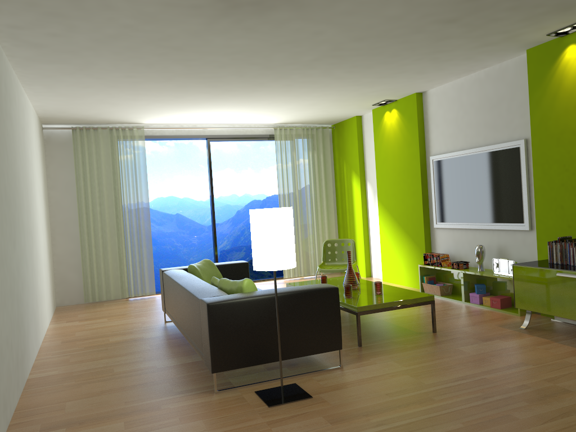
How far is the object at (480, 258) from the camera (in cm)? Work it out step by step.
Edges: (480, 244), (480, 271)
True size ≈ 30.4 cm
Size in the image = 271 - 244 = 27 px
Focal length ≈ 500 px
Depth = focal length * true size / size in the image = 500 * 30.4 / 27 = 563.0 cm
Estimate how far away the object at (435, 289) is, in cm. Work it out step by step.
Edges: (423, 289), (452, 289)
True size ≈ 36.6 cm
Size in the image = 452 - 423 = 29 px
Depth = focal length * true size / size in the image = 500 * 36.6 / 29 = 631.0 cm
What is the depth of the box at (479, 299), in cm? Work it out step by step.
Edges: (469, 294), (489, 294)
True size ≈ 23.2 cm
Size in the image = 489 - 469 = 20 px
Depth = focal length * true size / size in the image = 500 * 23.2 / 20 = 580.0 cm
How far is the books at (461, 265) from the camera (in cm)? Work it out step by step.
Edges: (451, 265), (469, 265)
True size ≈ 21.0 cm
Size in the image = 469 - 451 = 18 px
Depth = focal length * true size / size in the image = 500 * 21.0 / 18 = 583.3 cm
